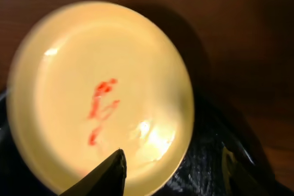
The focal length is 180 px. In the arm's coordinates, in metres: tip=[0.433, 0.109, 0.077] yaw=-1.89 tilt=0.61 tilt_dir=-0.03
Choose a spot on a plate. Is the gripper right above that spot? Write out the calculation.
Plate: at (94, 92)
Where the gripper would land: (184, 146)
Offset right in the picture ~ -0.091 m
Offset up in the picture ~ 0.051 m
Picture right, in the arm's axes = (cos(yaw), sin(yaw)) = (cos(-1.89), sin(-1.89)) = (-0.314, -0.949)
Picture up, in the arm's axes = (-sin(yaw), cos(yaw)) = (0.949, -0.314)
Move = offset right * picture right + offset up * picture up = -0.091 * (-0.314, -0.949) + 0.051 * (0.949, -0.314) = (0.077, 0.070) m
Goal = tip + move = (0.433, 0.109) + (0.077, 0.070) = (0.510, 0.179) m
Distance to move = sqrt(0.077**2 + 0.070**2) = 0.104 m
Lined up (within 0.02 m)? 0.104 >= 0.02, so no
